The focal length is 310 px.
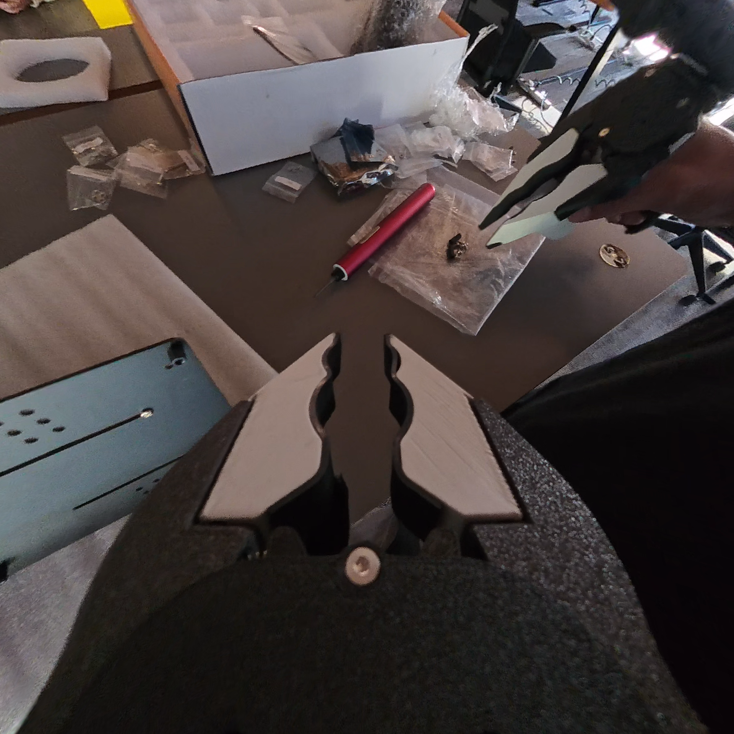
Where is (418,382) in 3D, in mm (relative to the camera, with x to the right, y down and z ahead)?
(17, 5, 102)

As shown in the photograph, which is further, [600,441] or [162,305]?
[162,305]

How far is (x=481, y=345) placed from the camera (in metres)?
0.295

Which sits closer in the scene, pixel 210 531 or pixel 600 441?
pixel 210 531

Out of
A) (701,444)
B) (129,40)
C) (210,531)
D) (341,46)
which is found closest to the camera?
(210,531)

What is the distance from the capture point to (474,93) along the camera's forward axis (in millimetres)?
417

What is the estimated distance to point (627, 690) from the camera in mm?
39

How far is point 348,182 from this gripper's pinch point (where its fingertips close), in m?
0.273

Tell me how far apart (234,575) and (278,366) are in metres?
0.230

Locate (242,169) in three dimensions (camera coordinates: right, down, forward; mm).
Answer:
(-147, -232, 362)

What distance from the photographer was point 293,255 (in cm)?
31.9

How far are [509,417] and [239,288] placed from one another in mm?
277

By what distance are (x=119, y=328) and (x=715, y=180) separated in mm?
502

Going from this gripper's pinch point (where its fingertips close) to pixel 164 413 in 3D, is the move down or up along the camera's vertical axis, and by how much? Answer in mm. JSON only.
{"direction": "down", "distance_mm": 39}

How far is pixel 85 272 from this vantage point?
0.944 ft

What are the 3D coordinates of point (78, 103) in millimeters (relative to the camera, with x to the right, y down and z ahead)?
(-362, -330, 386)

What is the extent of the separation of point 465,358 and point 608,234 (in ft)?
0.855

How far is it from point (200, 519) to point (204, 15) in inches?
21.80

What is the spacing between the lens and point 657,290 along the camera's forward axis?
34.1 centimetres

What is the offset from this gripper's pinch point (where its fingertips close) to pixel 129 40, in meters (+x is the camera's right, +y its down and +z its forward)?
(-0.346, -0.461, 0.296)

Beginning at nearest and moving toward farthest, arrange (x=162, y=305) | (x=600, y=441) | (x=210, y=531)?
(x=210, y=531) < (x=600, y=441) < (x=162, y=305)

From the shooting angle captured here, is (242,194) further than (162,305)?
Yes

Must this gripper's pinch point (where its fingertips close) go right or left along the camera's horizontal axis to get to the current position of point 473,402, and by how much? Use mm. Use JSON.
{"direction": "right", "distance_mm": 32}

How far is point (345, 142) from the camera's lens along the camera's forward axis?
353 millimetres

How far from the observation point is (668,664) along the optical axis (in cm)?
13.4

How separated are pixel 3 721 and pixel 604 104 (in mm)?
569

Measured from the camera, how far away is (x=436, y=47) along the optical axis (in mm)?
351
